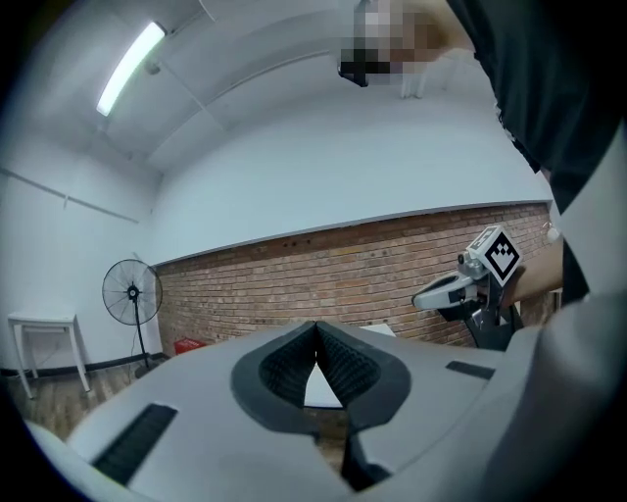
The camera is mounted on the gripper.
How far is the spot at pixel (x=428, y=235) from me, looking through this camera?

The camera is 92.6 cm from the spot at pixel (x=428, y=235).

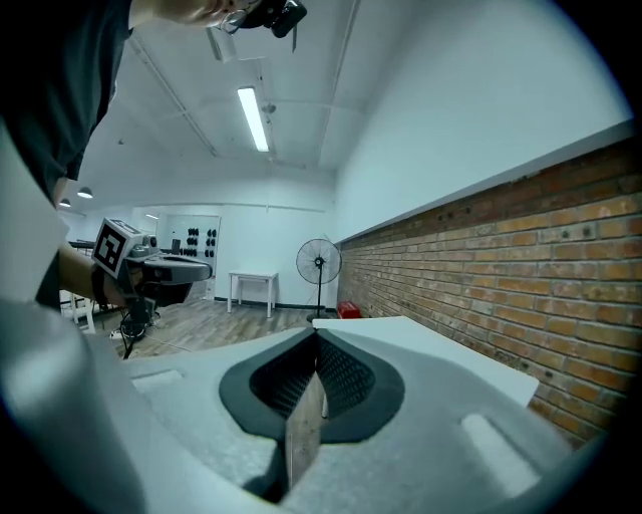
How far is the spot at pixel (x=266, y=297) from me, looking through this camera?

The camera is 310.7 cm from the spot at pixel (x=266, y=297).

